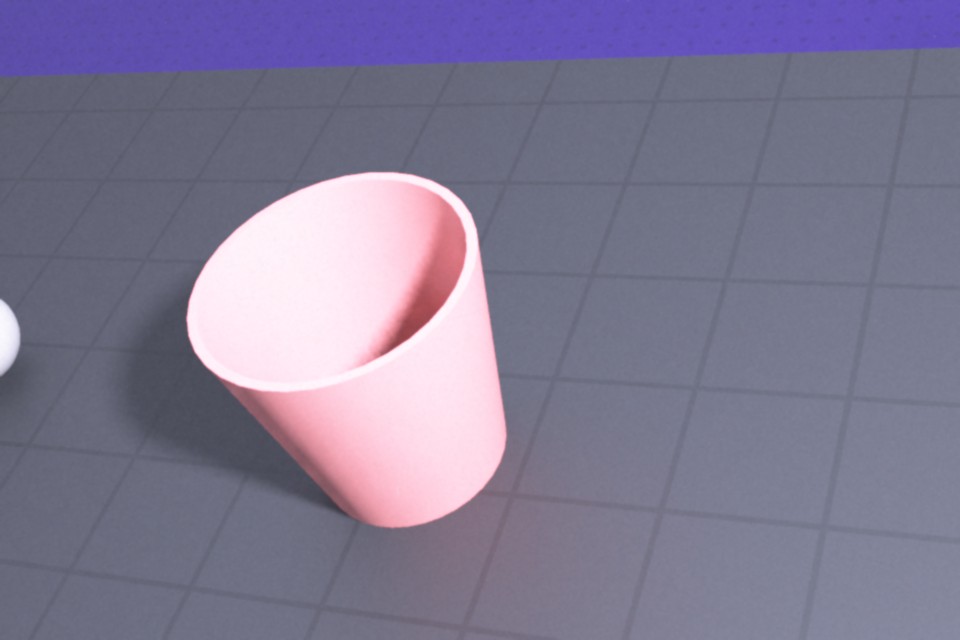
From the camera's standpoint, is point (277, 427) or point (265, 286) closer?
point (277, 427)

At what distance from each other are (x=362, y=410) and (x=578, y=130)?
0.696ft

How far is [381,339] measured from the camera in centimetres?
48.7

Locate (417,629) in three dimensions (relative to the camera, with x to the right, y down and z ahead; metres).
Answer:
(-0.019, 0.093, 0.429)

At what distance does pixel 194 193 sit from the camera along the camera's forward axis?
617 mm

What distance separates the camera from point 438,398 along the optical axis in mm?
415

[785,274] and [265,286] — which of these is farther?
[785,274]

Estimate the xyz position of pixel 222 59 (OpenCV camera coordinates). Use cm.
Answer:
(-36.4, -36.8, 202.8)

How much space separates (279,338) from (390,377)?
81 millimetres

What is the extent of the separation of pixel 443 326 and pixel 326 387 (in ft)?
0.120

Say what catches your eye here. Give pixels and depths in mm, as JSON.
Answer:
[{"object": "cup", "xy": [346, 312], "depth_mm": 479}]

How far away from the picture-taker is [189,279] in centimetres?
57.7

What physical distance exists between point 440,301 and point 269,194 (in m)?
0.159

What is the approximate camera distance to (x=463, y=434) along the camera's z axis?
43.5 centimetres

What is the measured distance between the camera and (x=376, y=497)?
44.3cm

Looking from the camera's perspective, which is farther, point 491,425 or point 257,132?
point 257,132

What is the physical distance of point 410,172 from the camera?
58.6cm

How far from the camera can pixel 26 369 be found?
56.5 centimetres
